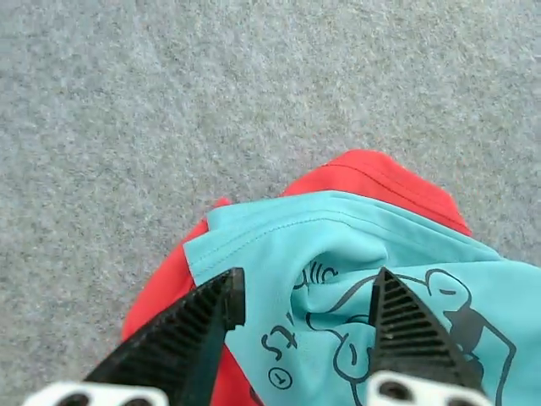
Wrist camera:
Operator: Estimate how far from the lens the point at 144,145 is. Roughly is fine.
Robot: Approximately 0.22 meters.
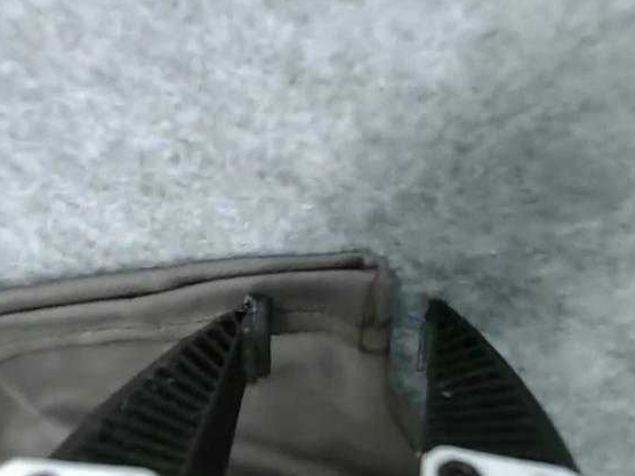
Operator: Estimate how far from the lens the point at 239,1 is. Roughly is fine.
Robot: Approximately 0.08 meters.
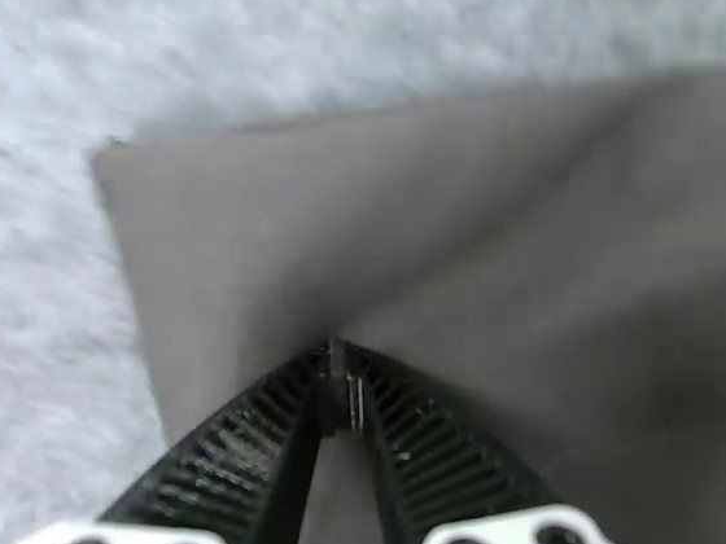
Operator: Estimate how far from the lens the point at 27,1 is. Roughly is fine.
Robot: Approximately 0.11 meters.
